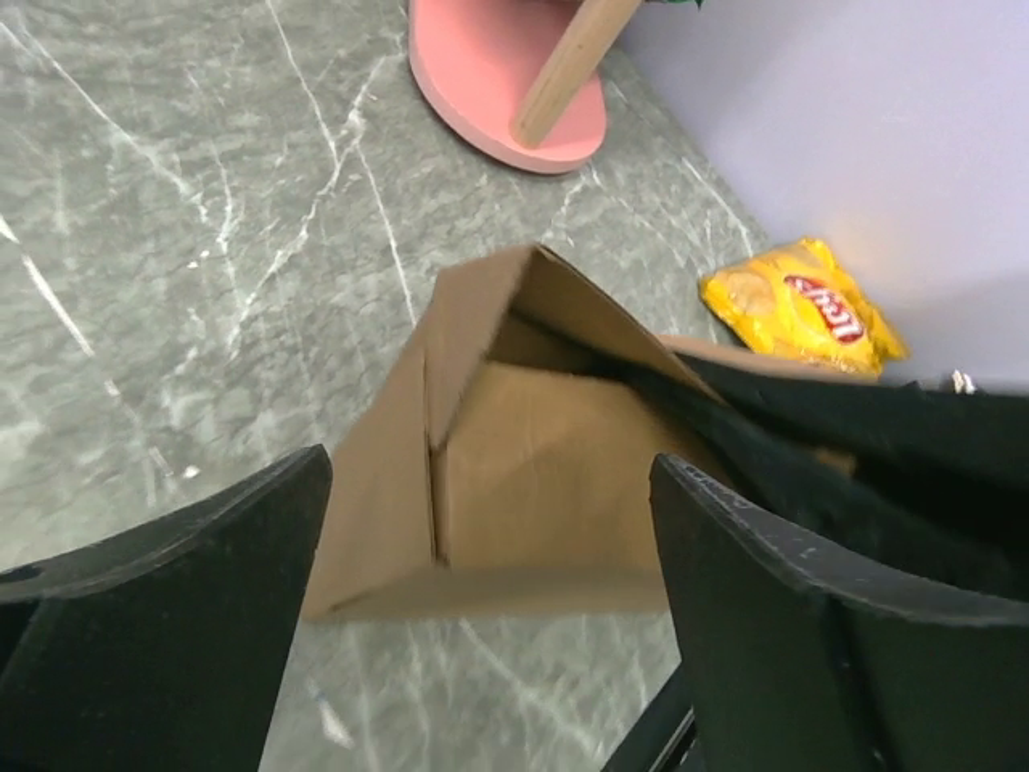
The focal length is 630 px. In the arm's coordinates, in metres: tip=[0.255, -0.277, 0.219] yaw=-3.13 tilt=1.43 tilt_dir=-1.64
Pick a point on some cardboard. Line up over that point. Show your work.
Cardboard: pixel (491, 486)
Where the gripper would land: (454, 491)
Offset right in the picture ≈ 0.010 m
Offset up in the picture ≈ 0.003 m
Picture right, in the arm's axes = (cos(yaw), sin(yaw)) = (cos(-3.13), sin(-3.13)) = (-1.000, -0.012)
Picture up, in the arm's axes = (-sin(yaw), cos(yaw)) = (0.012, -1.000)
Move = offset right × picture right + offset up × picture up = 0.010 × (-1.000, -0.012) + 0.003 × (0.012, -1.000) = (-0.010, -0.003) m
Goal = tip + move = (0.255, -0.277) + (-0.010, -0.003) = (0.245, -0.280) m
Length of the move = √((-0.010)² + (-0.003)²) = 0.010 m
Lined up already (within 0.02 m)? 0.010 < 0.02, so yes
